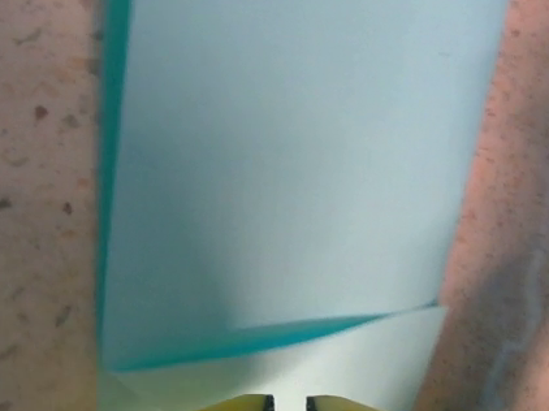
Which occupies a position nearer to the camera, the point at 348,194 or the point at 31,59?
the point at 31,59

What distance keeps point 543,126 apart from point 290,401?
4.54 inches

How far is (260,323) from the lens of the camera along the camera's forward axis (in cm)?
10.5

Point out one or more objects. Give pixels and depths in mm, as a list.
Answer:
- paper (297, 142): 100 mm

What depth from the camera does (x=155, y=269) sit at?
8.7 centimetres

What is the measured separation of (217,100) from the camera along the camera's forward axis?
0.287 ft

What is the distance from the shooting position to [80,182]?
0.251 feet

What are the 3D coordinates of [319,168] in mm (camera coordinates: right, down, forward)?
(9, -8, 105)

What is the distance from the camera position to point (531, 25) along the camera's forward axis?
141 millimetres

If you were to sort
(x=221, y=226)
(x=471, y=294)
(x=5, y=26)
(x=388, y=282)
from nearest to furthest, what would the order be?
1. (x=5, y=26)
2. (x=221, y=226)
3. (x=388, y=282)
4. (x=471, y=294)

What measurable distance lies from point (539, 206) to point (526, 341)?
0.06 metres

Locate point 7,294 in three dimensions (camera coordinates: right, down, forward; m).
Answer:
(-0.039, 0.013, 0.074)

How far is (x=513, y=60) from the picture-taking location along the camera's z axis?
139mm

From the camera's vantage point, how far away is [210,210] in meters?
0.09

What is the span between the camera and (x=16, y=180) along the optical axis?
2.80 inches

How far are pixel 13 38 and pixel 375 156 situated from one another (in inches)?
2.93

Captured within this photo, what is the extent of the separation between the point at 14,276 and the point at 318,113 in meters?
0.06

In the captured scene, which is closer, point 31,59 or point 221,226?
point 31,59
